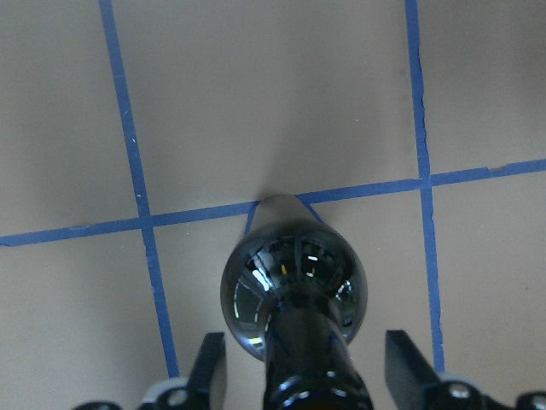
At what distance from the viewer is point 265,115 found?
329mm

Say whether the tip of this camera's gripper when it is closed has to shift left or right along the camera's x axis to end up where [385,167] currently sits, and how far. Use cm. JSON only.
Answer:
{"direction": "right", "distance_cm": 8.0}

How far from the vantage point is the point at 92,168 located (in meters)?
0.334

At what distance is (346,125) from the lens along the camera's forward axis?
0.330 meters

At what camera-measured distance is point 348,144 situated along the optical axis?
33.2cm

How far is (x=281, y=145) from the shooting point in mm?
332

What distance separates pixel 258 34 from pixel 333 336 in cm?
26.1

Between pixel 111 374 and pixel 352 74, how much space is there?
0.341 metres

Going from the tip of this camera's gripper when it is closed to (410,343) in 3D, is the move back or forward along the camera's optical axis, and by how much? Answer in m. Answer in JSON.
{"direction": "back", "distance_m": 0.021}

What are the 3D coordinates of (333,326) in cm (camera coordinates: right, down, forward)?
(2.0, 4.5, 14.2)

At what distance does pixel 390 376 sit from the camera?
0.140 meters

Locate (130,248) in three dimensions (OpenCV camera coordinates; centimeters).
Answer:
(-12.9, 4.1, 34.4)

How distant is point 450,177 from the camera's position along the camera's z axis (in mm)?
337

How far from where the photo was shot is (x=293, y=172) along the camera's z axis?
335mm

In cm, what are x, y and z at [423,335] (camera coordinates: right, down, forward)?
(13.2, 12.0, 35.7)

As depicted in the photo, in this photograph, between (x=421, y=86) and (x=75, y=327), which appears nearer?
(x=421, y=86)

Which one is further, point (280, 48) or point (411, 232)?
point (411, 232)

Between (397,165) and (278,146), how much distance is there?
10.2 cm

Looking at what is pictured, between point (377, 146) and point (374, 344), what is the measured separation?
7.02 inches

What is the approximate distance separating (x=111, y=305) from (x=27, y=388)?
0.381 ft

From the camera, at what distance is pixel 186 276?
348 millimetres

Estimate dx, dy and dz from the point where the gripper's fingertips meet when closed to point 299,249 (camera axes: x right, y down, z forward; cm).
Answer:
(-0.1, -3.8, 2.0)

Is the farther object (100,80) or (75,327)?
(75,327)

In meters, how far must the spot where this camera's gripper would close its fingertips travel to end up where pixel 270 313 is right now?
0.020

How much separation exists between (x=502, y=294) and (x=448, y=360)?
3.05 inches
